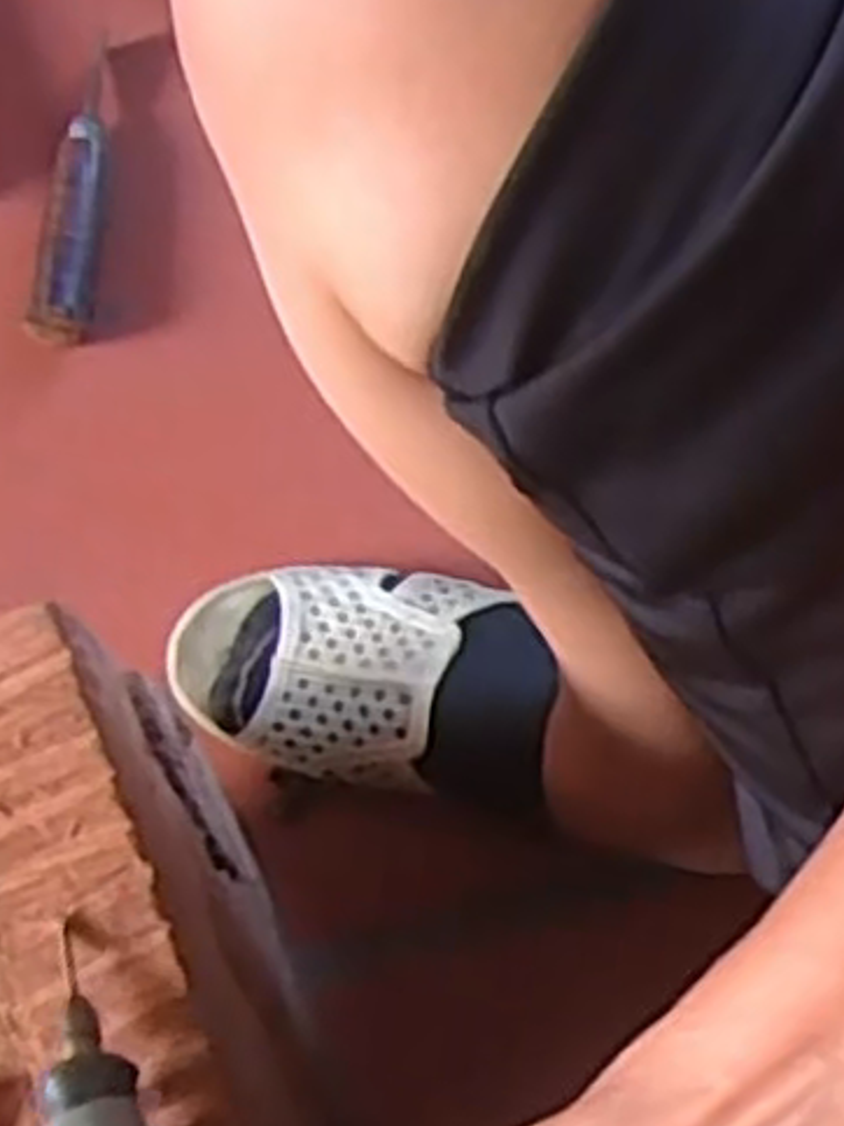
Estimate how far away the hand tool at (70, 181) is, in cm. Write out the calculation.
Edges: (103, 50), (56, 344)
Actual size across the view ≈ 13.1 cm
Size in pixels = √((103 - 56)² + (344 - 50)²) = 298 px
Focal length ≈ 1530 px
Depth = focal length × actual size / size in pixels = 1530 × 13.1 / 298 = 67.3 cm
